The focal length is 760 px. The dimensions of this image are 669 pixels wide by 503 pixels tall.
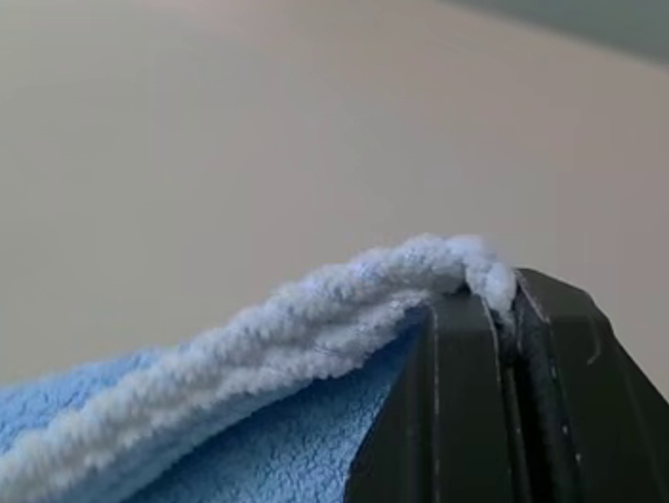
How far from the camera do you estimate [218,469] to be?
101mm

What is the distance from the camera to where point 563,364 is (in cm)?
6.9

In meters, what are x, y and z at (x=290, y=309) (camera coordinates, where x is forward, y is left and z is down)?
(0.098, 0.005, 0.007)

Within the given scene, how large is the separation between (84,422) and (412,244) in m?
0.050

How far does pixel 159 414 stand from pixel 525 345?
1.97 inches

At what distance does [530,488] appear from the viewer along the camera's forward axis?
0.213 ft

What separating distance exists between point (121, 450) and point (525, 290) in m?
0.058

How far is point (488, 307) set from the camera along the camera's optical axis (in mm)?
84

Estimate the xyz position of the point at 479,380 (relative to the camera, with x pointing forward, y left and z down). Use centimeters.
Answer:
(6.9, -1.4, 1.2)

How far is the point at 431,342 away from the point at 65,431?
0.056 m

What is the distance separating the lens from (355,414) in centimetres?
9.5

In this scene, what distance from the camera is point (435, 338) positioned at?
0.075 meters

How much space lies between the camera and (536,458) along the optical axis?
0.066m

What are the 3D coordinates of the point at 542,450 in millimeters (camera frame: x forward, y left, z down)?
(66, -19, 18)

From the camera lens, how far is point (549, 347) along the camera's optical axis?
0.072m

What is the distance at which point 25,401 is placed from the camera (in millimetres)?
120

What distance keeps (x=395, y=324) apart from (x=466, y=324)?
0.014 meters
